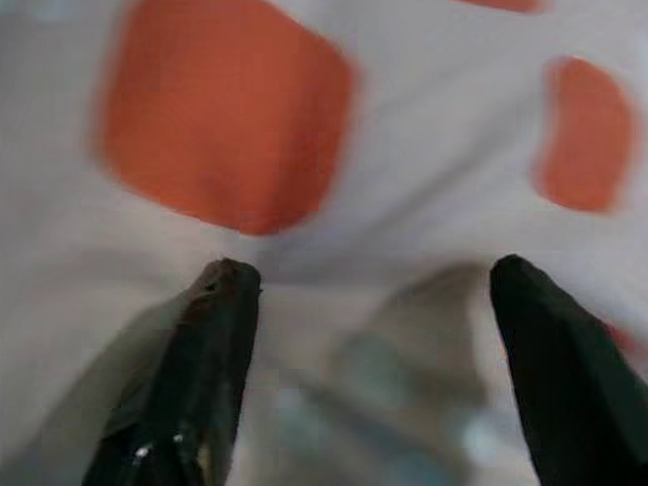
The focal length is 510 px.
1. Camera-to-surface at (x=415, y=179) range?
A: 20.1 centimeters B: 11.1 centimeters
B
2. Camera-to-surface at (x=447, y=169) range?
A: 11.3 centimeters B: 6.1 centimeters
A
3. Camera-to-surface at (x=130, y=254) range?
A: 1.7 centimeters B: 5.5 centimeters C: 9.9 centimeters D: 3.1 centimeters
C
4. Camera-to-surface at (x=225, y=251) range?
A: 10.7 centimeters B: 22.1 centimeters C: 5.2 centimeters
A
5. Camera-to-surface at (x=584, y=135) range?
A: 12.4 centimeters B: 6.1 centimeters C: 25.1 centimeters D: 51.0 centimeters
A
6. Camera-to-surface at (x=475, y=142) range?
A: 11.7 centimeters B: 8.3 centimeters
A
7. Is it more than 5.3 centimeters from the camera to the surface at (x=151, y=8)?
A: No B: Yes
B
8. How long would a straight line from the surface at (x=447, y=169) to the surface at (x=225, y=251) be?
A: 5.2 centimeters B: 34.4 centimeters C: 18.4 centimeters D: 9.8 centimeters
A
